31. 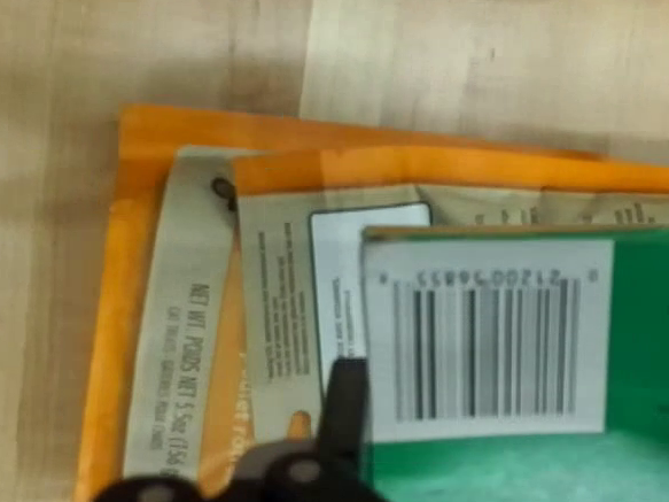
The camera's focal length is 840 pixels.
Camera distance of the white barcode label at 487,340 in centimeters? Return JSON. {"answer_cm": 14.4}
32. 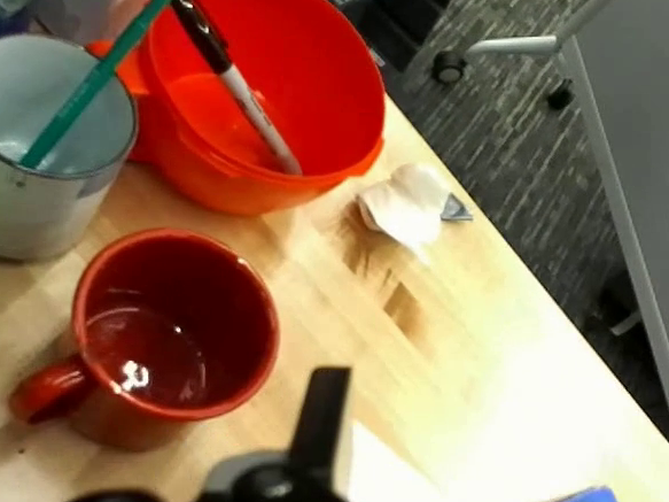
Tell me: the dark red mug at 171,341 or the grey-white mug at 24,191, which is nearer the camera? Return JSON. {"answer": "grey-white mug"}
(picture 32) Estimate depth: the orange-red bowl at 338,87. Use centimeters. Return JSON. {"answer_cm": 52.1}
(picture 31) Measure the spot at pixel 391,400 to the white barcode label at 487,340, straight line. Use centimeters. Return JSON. {"answer_cm": 2.0}
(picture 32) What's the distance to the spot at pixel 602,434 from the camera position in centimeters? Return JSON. {"answer_cm": 57.8}
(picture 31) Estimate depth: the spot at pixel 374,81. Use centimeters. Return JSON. {"answer_cm": 28.5}
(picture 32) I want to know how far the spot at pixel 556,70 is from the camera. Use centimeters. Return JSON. {"answer_cm": 242.8}
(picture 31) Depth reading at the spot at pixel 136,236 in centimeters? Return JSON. {"answer_cm": 24.2}
